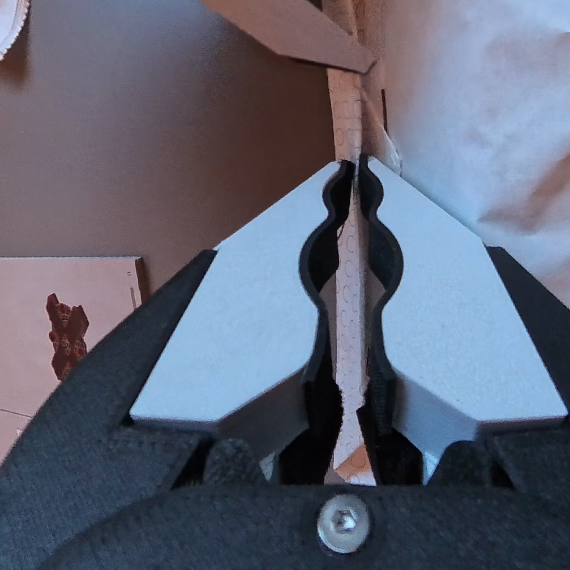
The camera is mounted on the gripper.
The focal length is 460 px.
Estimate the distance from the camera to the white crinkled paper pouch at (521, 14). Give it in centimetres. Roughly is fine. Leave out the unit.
9
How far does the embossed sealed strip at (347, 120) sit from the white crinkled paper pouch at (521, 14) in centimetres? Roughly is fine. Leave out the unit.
6
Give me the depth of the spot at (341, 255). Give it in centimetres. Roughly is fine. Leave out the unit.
16
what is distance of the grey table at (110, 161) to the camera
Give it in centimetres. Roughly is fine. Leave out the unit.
22
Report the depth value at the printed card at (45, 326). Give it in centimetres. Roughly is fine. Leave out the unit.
28
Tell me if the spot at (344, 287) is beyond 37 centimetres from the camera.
no
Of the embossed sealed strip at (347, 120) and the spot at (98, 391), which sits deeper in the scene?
embossed sealed strip at (347, 120)
